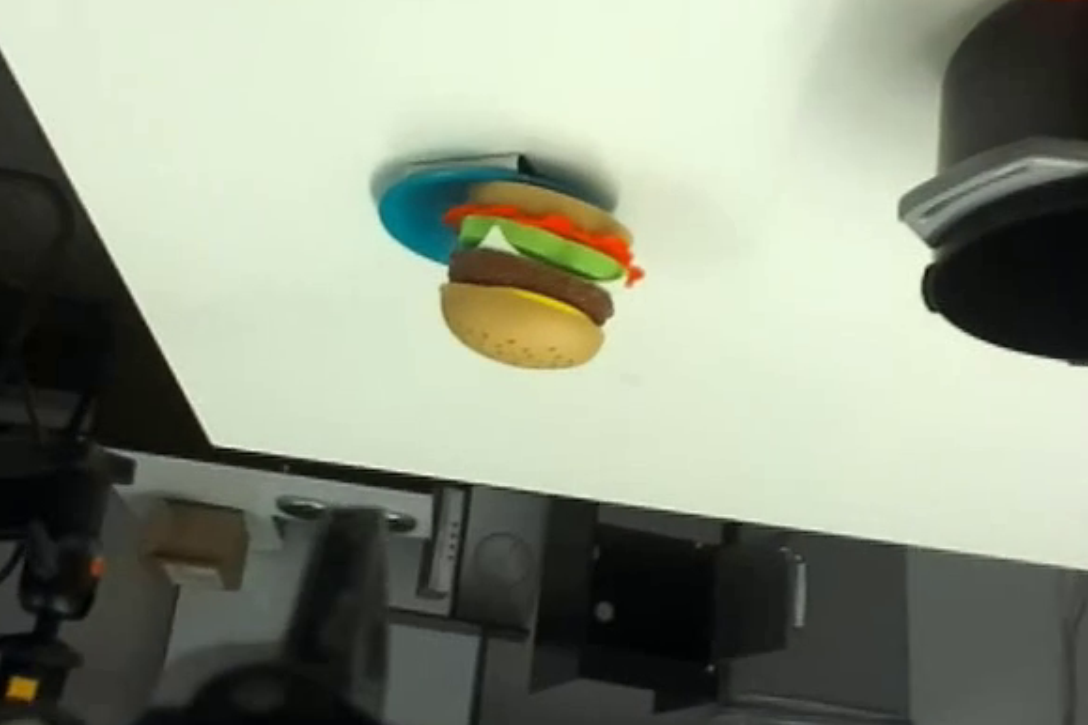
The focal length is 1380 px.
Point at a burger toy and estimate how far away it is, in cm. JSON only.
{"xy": [542, 263], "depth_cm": 53.7}
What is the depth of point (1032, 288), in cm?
45.2
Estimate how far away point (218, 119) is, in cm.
55.8
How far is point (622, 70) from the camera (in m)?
0.48
